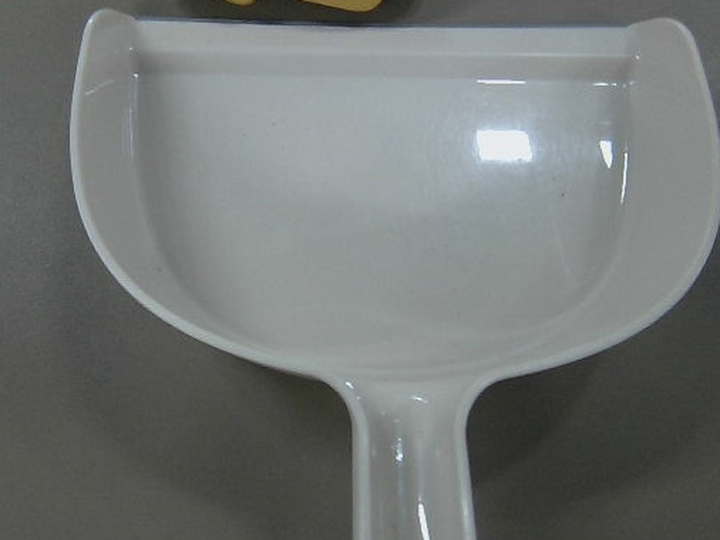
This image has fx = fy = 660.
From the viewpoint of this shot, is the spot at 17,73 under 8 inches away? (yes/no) no
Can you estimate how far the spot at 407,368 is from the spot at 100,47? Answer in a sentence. That's roughly 6.7 inches.
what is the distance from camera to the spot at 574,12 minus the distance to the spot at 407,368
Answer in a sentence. The gap is 2.8 inches.
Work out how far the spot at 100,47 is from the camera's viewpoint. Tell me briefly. 10.0 inches from the camera.
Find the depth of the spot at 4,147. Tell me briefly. Maybe 10.4 inches.
